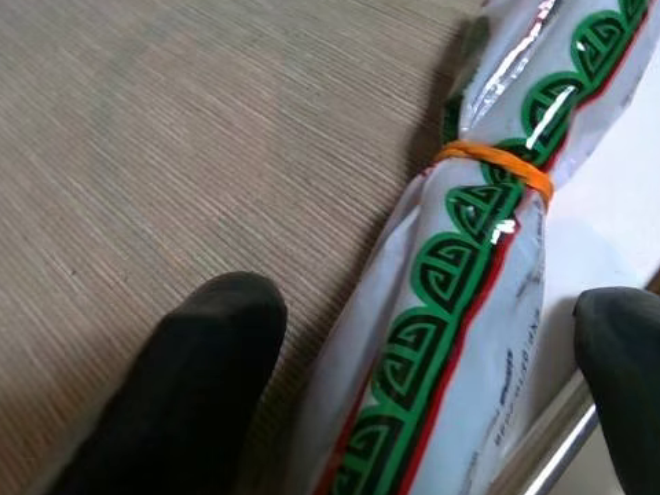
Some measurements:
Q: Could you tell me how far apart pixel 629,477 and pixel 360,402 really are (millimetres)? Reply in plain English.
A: Pixel 629,477 and pixel 360,402 are 42 mm apart.
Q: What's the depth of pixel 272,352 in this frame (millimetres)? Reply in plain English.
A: The distance between the lens and pixel 272,352 is 92 mm.
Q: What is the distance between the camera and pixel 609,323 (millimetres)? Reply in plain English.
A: The camera sees pixel 609,323 at a depth of 88 mm.
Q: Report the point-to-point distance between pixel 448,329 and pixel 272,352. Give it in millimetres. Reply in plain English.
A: Between pixel 448,329 and pixel 272,352, the distance is 29 mm.
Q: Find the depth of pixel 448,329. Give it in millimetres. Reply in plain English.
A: Pixel 448,329 lies at roughly 82 mm from the camera.
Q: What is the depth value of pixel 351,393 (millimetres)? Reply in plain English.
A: Pixel 351,393 is at a depth of 84 mm.
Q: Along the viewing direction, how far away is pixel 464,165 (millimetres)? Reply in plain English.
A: Pixel 464,165 sits 97 mm from the camera.
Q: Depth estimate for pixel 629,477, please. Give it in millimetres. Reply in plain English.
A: Judging by eye, pixel 629,477 is 79 mm from the camera.
